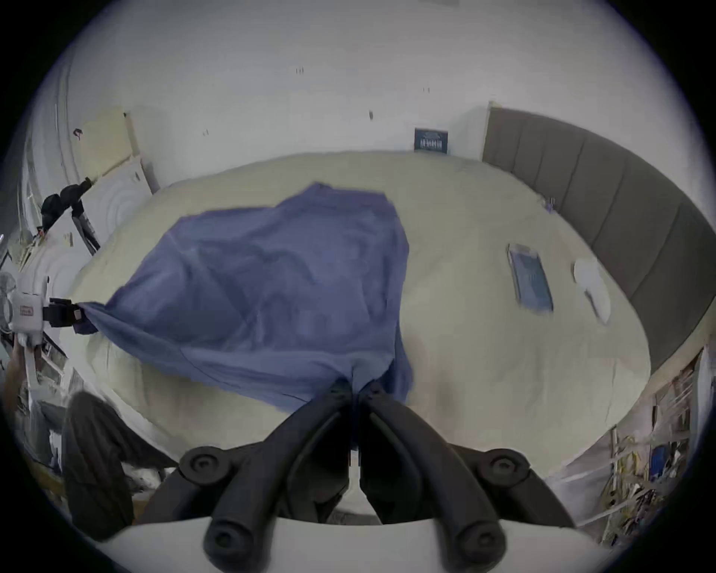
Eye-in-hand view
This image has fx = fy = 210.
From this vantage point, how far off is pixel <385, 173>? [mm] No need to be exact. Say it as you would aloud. Five hundred ninety-nine millimetres
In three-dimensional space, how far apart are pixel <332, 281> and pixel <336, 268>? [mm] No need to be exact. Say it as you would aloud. Twenty-two millimetres
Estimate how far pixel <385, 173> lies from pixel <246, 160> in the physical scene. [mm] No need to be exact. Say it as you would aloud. Nine hundred two millimetres
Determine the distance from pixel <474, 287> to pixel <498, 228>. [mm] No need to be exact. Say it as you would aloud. One hundred ninety-two millimetres
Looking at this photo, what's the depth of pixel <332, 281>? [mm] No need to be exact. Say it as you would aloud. Two hundred eighty-seven millimetres
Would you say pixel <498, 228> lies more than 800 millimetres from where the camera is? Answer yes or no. No
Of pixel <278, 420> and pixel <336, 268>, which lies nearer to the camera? Pixel <278, 420>
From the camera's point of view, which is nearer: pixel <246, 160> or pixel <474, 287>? Pixel <474, 287>
